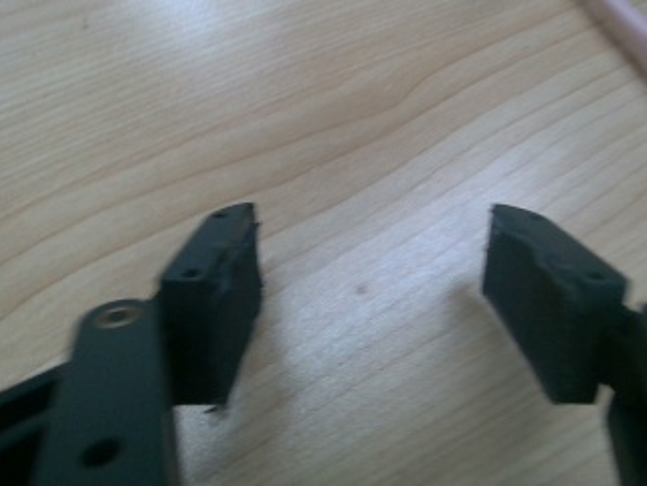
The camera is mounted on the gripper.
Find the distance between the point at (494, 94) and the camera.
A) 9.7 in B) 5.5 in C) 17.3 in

B

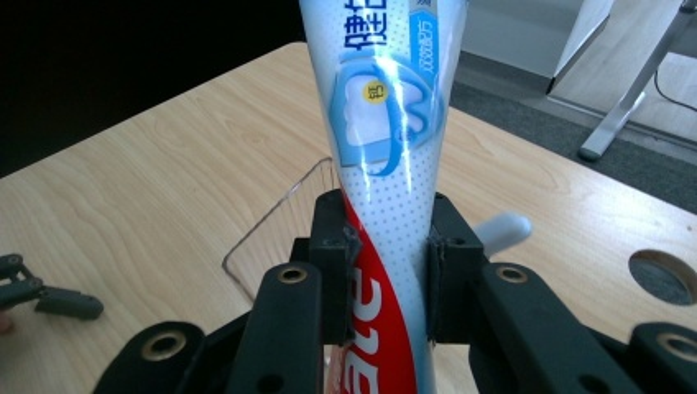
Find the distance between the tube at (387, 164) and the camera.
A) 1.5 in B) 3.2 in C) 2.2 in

B

